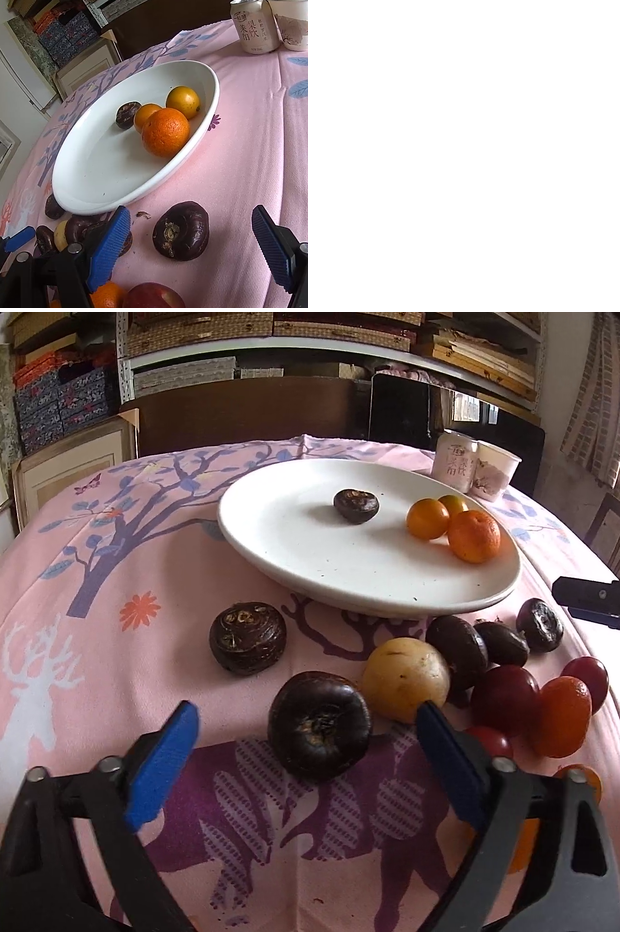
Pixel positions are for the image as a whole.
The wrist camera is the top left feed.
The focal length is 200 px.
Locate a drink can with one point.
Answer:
(252, 26)

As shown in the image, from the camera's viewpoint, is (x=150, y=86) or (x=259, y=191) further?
(x=150, y=86)

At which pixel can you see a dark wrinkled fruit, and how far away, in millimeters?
(181, 230), 128 millimeters

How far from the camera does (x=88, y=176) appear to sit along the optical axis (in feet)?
0.85

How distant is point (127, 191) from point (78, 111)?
1.208 feet

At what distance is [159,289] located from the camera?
4.06 inches

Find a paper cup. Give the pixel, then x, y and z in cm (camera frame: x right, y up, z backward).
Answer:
(294,20), at (17.1, 17.8, -16.6)

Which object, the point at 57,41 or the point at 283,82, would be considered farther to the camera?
the point at 57,41

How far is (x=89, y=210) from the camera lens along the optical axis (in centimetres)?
16.9

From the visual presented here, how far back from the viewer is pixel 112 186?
0.22m

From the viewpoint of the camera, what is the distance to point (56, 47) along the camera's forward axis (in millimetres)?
1288

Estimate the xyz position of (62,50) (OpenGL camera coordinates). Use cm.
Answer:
(-76.5, 80.1, -130.6)

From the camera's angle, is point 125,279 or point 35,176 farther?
point 35,176

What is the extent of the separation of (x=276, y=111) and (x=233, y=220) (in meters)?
0.12

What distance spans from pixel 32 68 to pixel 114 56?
745mm

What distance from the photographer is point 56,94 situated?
1460mm

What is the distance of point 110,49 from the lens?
1.08 m

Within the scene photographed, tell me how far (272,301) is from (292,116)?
15.6 cm

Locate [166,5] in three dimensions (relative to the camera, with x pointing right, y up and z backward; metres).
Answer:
(0.025, 0.793, -0.853)

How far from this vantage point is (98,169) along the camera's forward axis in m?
0.26
